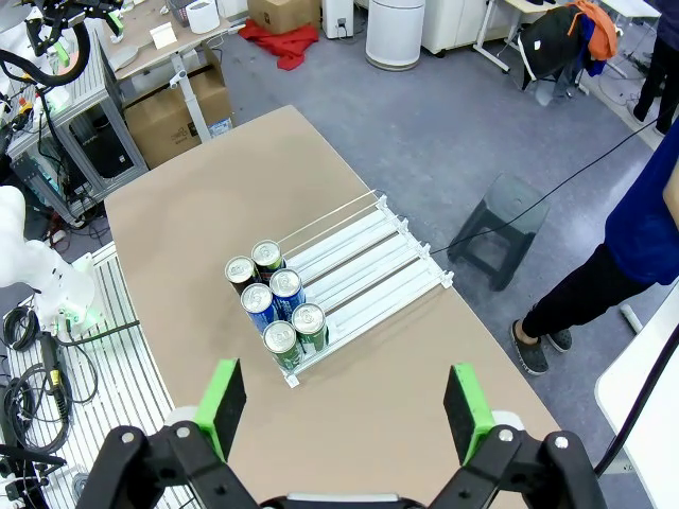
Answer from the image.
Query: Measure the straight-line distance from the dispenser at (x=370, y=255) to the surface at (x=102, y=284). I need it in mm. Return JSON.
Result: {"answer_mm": 744}
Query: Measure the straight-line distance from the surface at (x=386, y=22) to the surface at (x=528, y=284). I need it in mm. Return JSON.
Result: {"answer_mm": 1778}
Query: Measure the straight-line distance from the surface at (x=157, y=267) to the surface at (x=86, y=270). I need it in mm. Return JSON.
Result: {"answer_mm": 339}
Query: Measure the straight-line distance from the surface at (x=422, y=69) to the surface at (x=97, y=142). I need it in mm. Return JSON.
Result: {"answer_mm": 2235}
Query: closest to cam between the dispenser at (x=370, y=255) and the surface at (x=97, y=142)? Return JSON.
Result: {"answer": "dispenser at (x=370, y=255)"}
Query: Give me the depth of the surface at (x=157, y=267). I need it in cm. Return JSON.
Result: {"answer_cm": 79.4}
